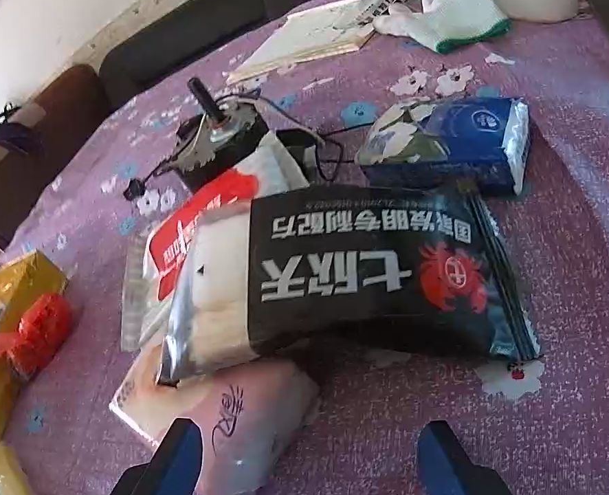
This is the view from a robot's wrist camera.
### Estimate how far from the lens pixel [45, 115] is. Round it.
Roughly 147 cm.

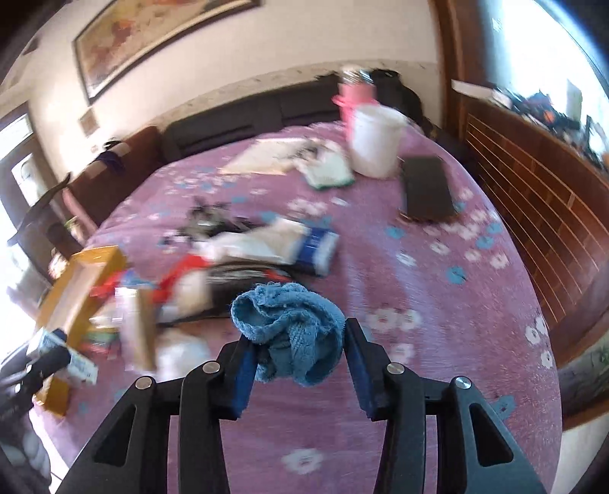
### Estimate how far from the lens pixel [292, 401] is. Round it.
Roughly 16 cm.

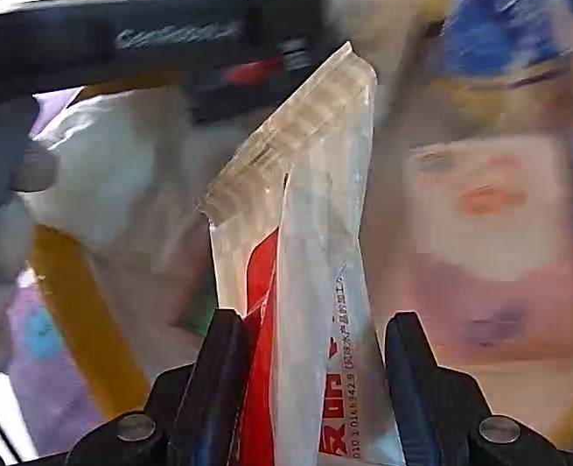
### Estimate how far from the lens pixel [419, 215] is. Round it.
Roughly 17 cm.

